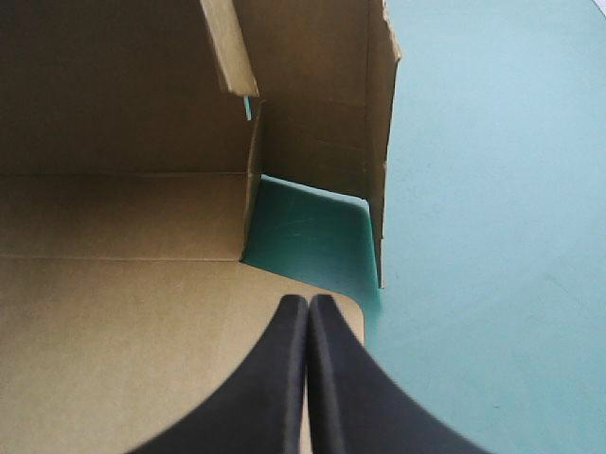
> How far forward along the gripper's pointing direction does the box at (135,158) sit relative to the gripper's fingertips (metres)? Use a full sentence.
Ignoring sideways offset, the box at (135,158) is ahead of the fingertips along the gripper's axis by 0.279 metres.
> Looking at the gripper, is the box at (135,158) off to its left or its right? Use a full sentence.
For alignment with the box at (135,158), the direction of travel is left.
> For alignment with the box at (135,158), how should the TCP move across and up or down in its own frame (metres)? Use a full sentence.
To center the box at (135,158) on the tool axis, the gripper moves 0.142 metres to the left and 0.029 metres down.
